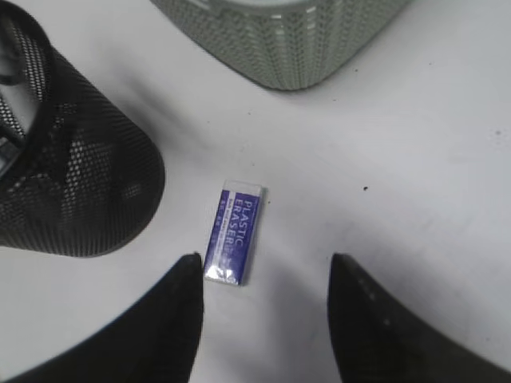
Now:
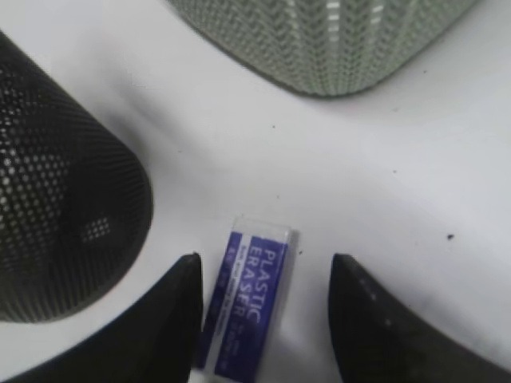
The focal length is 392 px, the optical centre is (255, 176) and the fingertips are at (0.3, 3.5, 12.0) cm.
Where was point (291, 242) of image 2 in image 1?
[262, 195]
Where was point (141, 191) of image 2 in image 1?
[156, 162]
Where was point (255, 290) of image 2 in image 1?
[239, 227]
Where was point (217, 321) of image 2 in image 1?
[216, 247]
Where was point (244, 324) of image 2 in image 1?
[233, 248]
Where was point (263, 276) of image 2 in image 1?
[244, 218]
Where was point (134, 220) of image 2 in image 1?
[154, 184]
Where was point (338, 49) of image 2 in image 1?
[287, 57]
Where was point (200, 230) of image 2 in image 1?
[200, 189]
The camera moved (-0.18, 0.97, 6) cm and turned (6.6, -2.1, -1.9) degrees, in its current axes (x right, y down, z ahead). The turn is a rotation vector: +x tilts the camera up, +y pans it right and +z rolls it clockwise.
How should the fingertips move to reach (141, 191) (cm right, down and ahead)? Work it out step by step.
Match in image 1: (156, 162)
Lens distortion: small
Without the rotation = (156, 162) rotated by (-6.6, 2.1, 1.9) degrees = (171, 204)
Disparity in x = 171 - 141 = 30 px
Pixels from centre = 171 - 255 = -84 px
Depth = (focal length * move right - pixels from centre * move ahead) / disparity = (392 * (-0.18) - (-84) * 6) / 30 = (-70.56 - (-504)) / 30 = 433.44 / 30 = 14.4 cm
Right of the camera = (x - centre x) * depth / focal length = (141 - 255) * 14.4 / 392 = -4.2 cm
Down from the camera = (y - centre y) * depth / focal length = (191 - 176) * 14.4 / 392 = 0.6 cm
Offset = (right, down, depth) - fingertips = (-4.2, 0.6, 14.4) - (0.3, 3.5, 12.0) = (-4.5, -2.9, 2.4) cm
Between the fingers? no
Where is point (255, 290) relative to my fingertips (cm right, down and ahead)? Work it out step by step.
Match in image 1: (239, 227)
Lens distortion: small, but the point shifts too little to triangulate reliably
Estimated depth ~ 11.9 cm
Right of the camera = (x - centre x) * depth / focal length = (255 - 255) * 11.9 / 392 = 0.0 cm
Down from the camera = (y - centre y) * depth / focal length = (290 - 176) * 11.9 / 392 = 3.5 cm
Offset = (right, down, depth) - fingertips = (0.0, 3.5, 11.9) - (0.3, 3.5, 12.0) = (-0.3, 0.0, -0.1) cm
Between the fingers? yes
